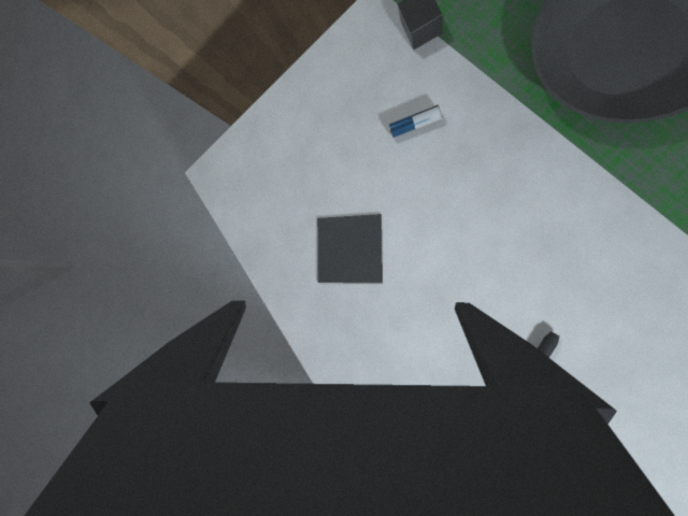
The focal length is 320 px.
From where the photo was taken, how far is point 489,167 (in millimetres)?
303

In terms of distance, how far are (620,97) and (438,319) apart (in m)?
0.25

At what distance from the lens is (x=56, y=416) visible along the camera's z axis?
1565mm

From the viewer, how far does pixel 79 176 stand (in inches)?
61.50

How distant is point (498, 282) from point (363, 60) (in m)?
0.27

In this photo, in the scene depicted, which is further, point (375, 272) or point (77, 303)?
point (77, 303)

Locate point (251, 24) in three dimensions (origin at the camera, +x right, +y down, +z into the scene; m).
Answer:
(-0.176, -0.443, 0.598)

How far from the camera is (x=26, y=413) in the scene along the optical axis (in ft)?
5.37

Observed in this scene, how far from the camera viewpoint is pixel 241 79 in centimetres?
68.6

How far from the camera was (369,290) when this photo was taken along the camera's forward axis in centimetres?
33.5

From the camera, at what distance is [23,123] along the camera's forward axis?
170.8 cm

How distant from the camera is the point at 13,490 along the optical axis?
1.65m

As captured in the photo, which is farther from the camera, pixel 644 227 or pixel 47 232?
pixel 47 232

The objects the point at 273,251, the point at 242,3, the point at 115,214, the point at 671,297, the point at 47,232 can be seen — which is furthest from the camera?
the point at 47,232

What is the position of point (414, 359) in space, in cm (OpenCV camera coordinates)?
(7.1, 10.3, 31.9)

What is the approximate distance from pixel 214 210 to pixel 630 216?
16.86 inches

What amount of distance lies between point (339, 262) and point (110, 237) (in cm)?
158.5
